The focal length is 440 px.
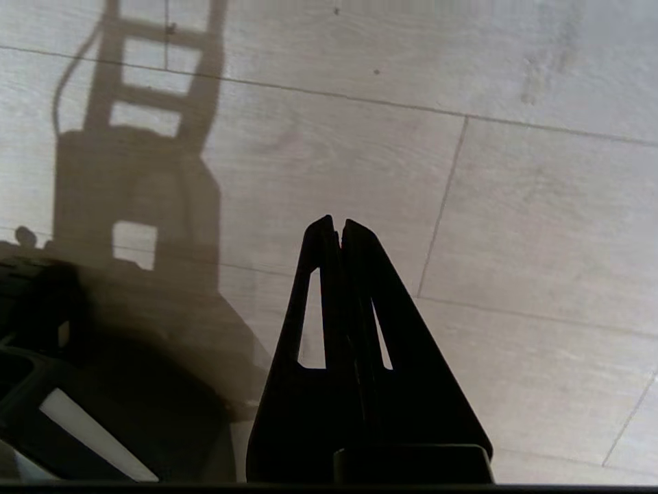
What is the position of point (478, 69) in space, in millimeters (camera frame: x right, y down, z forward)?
(135, -161, 407)

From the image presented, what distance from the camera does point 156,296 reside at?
0.521 metres

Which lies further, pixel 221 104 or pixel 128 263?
pixel 128 263

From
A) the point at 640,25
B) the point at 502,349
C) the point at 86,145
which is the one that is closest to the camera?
the point at 640,25

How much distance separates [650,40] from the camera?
0.392 m

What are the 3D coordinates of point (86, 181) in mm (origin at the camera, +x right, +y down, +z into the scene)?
(-265, -72, 467)

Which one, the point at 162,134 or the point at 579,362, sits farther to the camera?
the point at 579,362

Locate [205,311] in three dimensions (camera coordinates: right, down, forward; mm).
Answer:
(-149, 77, 526)

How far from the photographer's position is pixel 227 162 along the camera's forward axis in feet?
1.486

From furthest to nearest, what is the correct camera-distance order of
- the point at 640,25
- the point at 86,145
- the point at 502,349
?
the point at 502,349
the point at 86,145
the point at 640,25

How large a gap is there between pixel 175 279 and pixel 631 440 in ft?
1.977

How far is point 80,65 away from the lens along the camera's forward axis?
0.419 metres

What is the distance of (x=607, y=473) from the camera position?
0.604 m

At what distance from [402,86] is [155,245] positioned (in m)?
0.313

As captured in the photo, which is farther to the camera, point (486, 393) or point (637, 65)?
point (486, 393)

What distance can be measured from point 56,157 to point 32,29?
123mm

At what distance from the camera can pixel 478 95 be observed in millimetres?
416

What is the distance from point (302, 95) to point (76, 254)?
32.2cm

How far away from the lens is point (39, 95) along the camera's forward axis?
432mm

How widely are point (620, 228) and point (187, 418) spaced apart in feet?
1.665

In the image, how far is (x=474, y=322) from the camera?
0.513 metres

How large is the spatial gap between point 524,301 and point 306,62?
0.342 metres

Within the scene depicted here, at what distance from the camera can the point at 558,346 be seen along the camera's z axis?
0.520 m
